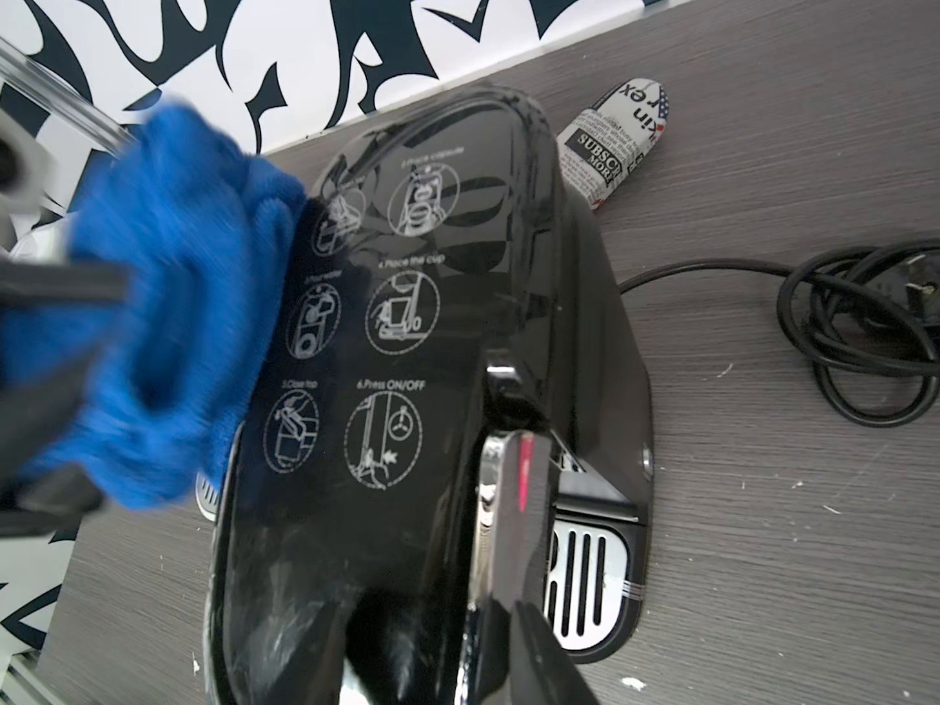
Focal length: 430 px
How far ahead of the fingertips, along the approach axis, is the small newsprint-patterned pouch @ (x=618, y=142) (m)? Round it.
0.29

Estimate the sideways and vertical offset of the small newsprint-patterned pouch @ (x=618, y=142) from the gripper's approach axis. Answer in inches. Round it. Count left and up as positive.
(-5, 4)

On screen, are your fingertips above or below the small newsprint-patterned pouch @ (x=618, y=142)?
below

